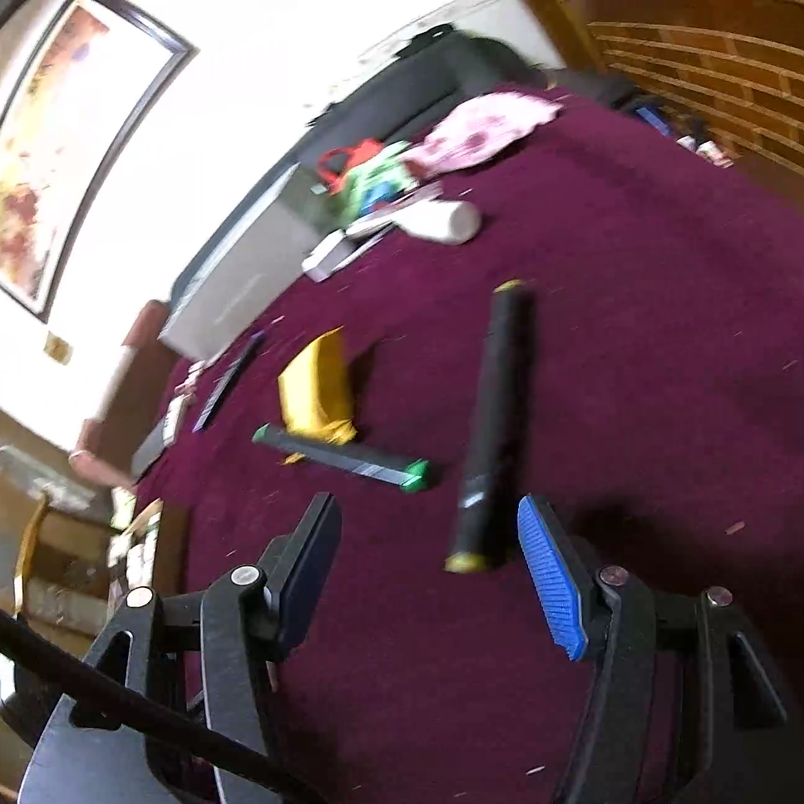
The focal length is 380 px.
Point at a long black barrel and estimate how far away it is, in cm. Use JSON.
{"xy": [493, 450], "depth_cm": 15.9}
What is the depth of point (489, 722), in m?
0.11
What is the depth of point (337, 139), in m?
1.11
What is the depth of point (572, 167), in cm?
23.2
